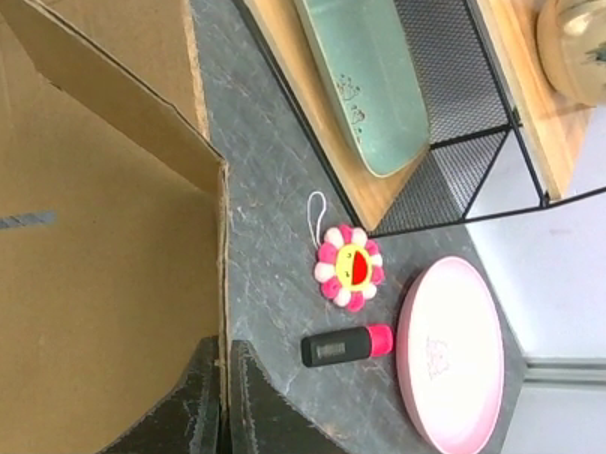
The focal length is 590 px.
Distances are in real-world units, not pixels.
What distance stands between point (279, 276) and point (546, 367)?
51.9 cm

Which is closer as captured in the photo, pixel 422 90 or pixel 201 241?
pixel 201 241

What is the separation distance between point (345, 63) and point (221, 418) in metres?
0.455

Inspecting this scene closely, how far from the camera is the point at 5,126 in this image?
0.176 meters

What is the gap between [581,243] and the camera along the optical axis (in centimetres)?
69.3

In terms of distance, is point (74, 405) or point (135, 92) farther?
point (74, 405)

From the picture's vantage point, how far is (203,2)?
0.426m

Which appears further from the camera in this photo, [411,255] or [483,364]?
[483,364]

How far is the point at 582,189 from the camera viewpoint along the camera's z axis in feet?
2.154

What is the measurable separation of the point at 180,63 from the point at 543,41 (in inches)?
13.55

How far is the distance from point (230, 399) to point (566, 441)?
0.734 meters

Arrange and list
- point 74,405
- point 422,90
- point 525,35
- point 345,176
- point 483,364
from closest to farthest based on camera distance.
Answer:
point 74,405, point 525,35, point 345,176, point 422,90, point 483,364

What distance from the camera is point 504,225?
2.377 feet

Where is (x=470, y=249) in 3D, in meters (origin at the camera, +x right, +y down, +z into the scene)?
(0.192, 0.027, 0.708)

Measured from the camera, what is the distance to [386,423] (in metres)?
0.527

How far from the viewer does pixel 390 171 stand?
50.8cm

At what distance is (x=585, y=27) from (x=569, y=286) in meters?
0.419

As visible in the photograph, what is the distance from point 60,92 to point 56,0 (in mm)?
25

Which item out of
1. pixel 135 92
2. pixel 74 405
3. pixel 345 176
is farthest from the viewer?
pixel 345 176

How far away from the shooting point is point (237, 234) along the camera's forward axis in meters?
0.419

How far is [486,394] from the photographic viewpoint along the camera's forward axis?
63.7 centimetres

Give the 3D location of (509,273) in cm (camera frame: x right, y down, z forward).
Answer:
(25.6, 5.9, 76.4)

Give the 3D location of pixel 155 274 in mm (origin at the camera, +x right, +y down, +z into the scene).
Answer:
(-42, 13, 162)
